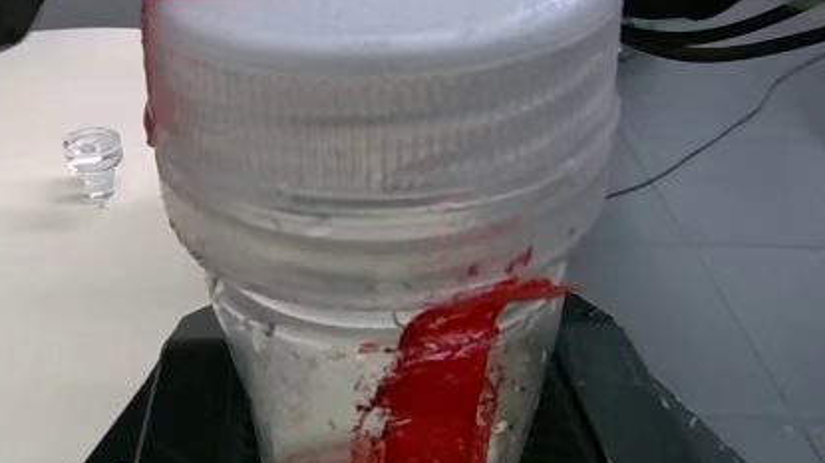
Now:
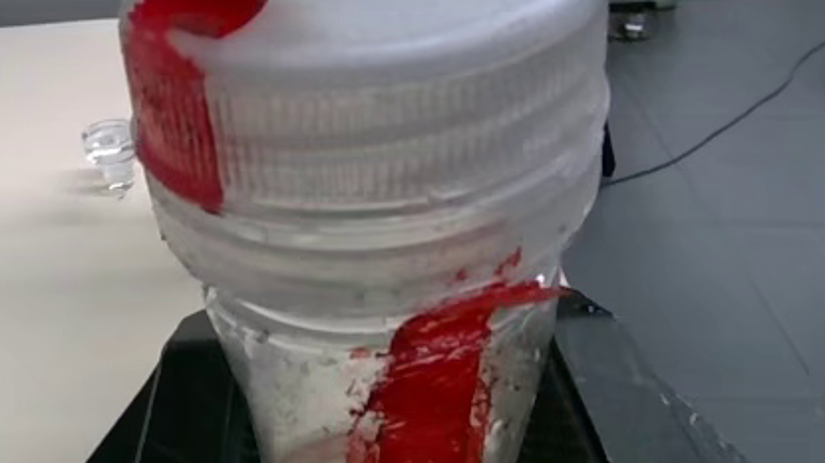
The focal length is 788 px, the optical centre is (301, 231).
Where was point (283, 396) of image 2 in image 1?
moved
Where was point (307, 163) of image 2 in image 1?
moved
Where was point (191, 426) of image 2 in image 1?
on the gripper
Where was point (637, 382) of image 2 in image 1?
on the gripper
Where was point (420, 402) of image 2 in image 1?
on the gripper
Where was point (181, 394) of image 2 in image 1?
on the gripper
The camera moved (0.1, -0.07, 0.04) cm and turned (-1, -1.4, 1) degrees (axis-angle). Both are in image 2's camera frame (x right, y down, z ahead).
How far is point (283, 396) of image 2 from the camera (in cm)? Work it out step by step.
Same point in image 1: it moved, so can't triangulate
Depth ≈ 6.5 cm
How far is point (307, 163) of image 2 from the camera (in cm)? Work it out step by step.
Same point in image 1: it moved, so can't triangulate
Depth ≈ 5.4 cm
